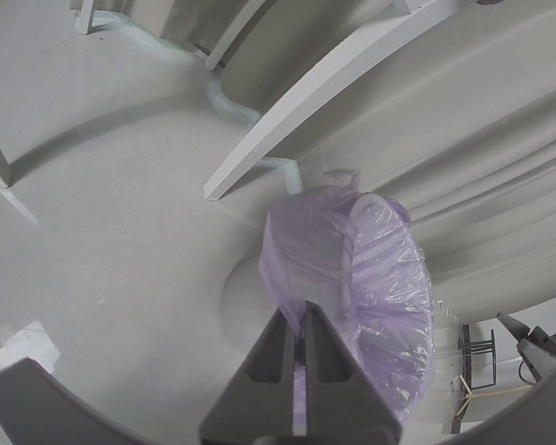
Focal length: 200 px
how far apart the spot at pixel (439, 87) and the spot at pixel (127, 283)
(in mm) about 581 mm
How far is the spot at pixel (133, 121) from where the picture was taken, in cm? about 27.1 cm
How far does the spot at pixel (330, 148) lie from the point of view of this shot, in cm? about 41.8 cm
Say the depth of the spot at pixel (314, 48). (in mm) about 292 mm
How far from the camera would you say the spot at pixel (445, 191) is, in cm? about 34.9 cm
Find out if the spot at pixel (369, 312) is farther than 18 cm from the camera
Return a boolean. true
